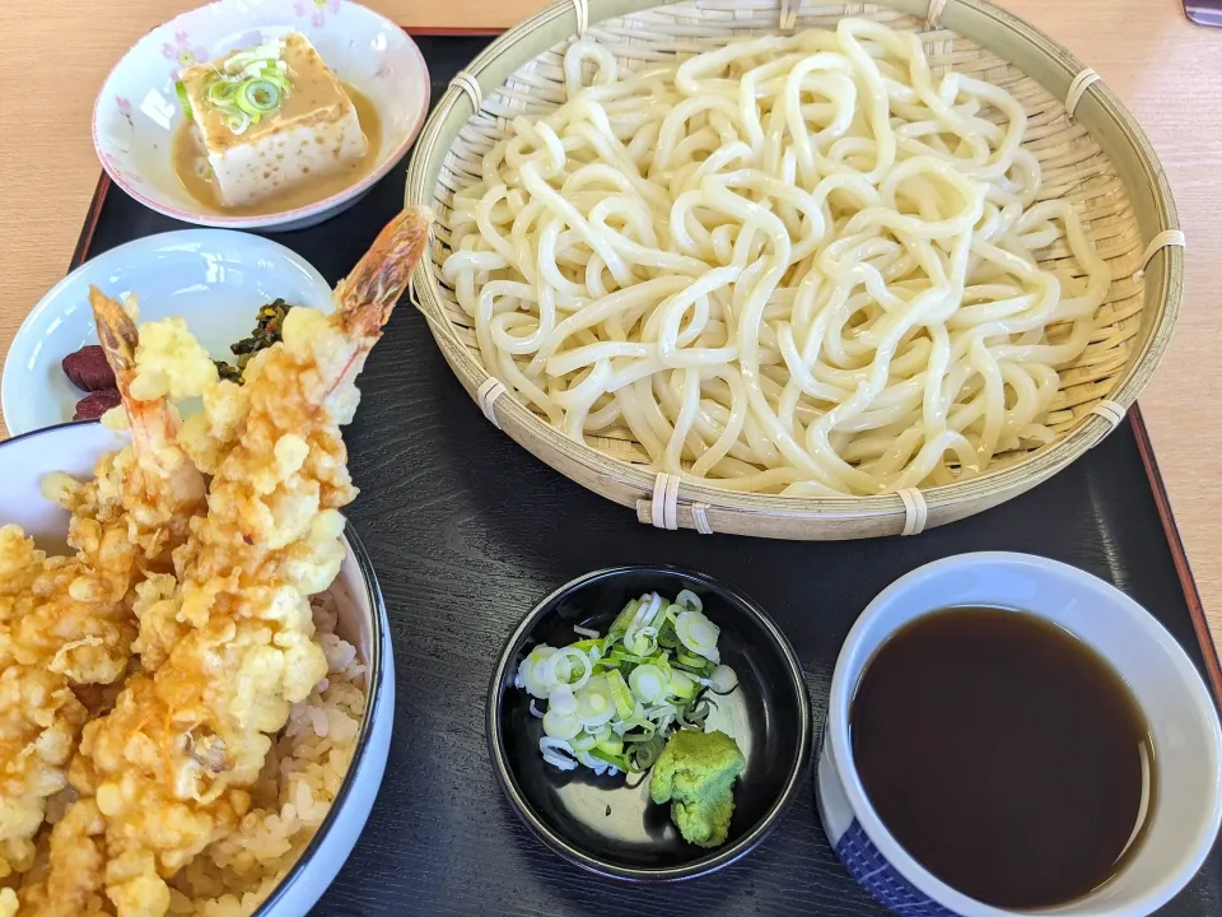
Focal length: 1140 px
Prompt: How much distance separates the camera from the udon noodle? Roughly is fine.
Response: 36 cm

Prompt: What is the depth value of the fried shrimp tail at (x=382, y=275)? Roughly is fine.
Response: 24 cm

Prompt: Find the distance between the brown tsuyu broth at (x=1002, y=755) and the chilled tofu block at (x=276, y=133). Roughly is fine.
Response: 29 cm

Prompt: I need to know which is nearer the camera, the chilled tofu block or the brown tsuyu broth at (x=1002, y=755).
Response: The brown tsuyu broth

